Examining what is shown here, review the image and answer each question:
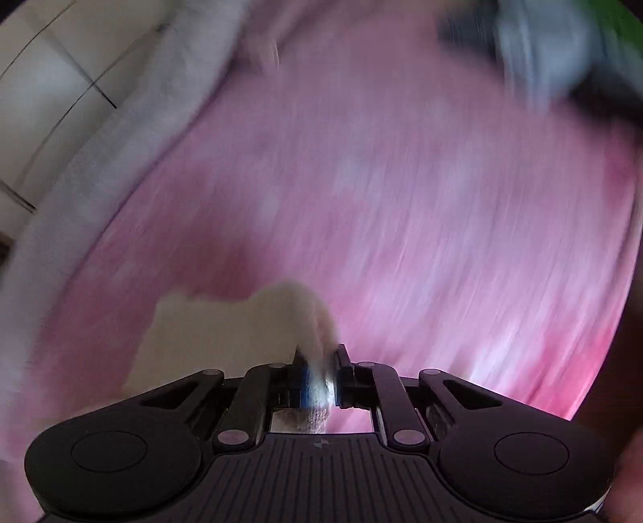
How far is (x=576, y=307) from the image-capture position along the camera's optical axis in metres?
0.205

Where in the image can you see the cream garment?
(225,334)

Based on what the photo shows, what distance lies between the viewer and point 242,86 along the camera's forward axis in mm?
601

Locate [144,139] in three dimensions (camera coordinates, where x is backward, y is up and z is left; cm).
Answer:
(-55.0, 32.2, 39.2)

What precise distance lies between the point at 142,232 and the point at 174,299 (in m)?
0.213

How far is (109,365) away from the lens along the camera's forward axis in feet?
1.384

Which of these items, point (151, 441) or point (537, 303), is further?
point (537, 303)

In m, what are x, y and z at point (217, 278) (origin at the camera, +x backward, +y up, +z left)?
(-0.386, 0.004, 0.132)

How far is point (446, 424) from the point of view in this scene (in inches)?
2.46

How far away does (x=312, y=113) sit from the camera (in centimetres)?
45.4

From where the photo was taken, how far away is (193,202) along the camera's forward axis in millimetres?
478

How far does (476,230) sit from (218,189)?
1.278 ft

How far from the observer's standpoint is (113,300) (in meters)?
0.477

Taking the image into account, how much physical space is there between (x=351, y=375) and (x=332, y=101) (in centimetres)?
48.7

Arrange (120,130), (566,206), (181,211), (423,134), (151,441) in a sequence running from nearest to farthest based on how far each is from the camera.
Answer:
1. (151,441)
2. (566,206)
3. (423,134)
4. (181,211)
5. (120,130)

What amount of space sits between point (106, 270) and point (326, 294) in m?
0.502

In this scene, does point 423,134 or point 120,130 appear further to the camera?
point 120,130

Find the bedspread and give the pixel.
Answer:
[422,224]

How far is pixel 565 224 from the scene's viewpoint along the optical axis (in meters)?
0.233
